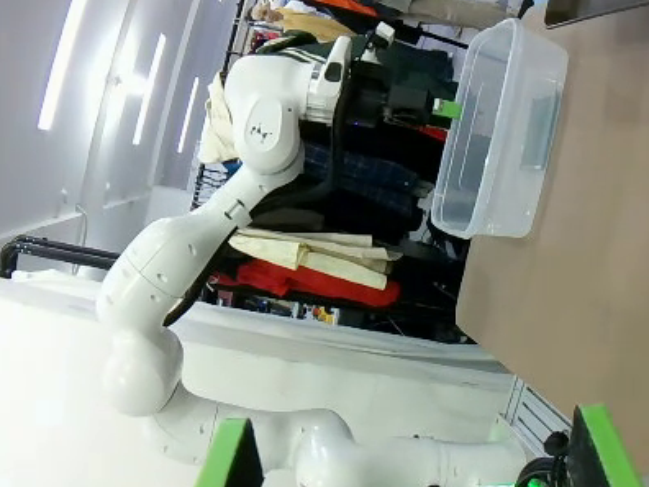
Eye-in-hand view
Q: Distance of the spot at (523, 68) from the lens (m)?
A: roughly 0.8 metres
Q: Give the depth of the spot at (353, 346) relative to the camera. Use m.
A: roughly 2.1 metres
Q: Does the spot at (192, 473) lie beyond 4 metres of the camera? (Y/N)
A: N
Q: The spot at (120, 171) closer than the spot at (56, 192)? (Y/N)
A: N
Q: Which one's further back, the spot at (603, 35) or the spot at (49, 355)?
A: the spot at (49, 355)
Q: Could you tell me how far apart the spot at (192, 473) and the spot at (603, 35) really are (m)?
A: roughly 1.9 metres
